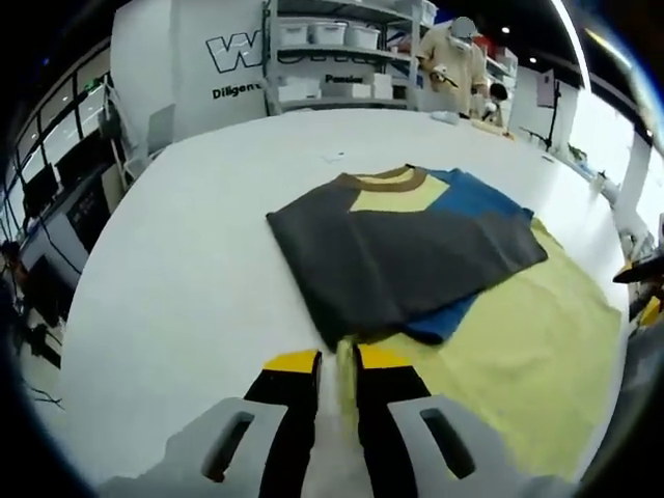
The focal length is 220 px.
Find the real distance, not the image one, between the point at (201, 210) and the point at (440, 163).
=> It's about 415 millimetres.
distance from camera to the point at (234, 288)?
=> Its depth is about 164 millimetres.
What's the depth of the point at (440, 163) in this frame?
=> Estimated at 371 millimetres.
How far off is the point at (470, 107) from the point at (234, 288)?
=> They're about 1802 millimetres apart.
